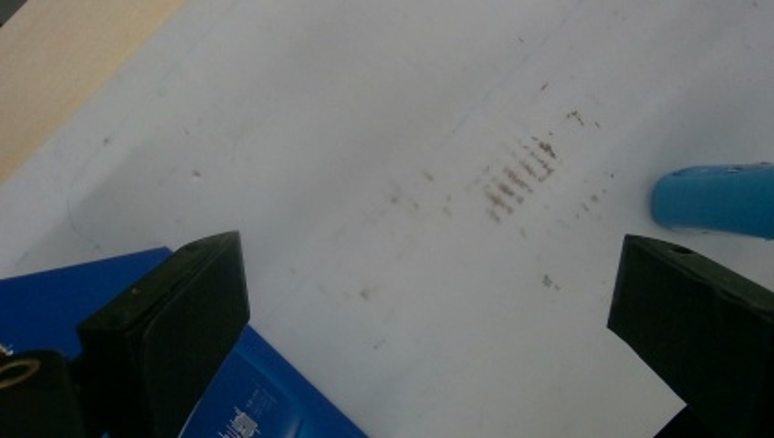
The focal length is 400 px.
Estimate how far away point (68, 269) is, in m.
0.197
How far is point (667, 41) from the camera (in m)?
0.306
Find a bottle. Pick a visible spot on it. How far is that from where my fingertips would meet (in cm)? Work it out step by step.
Where the fingertips would meet: pixel (421, 245), depth ≈ 11.4 cm
Bottle: pixel (716, 198), depth ≈ 25.4 cm
Forward = object depth - fingertip depth = 25.4 - 11.4 = 14.0 cm
Right of the fingertips ≈ 20.3 cm
Down from the fingertips ≈ -2.1 cm
Straight-line distance = sqrt(forward^2 + right^2 + down^2) = sqrt(14.0^2 + 20.3^2 + (-2.1)^2) = 24.7 cm
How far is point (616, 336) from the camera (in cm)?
32.0
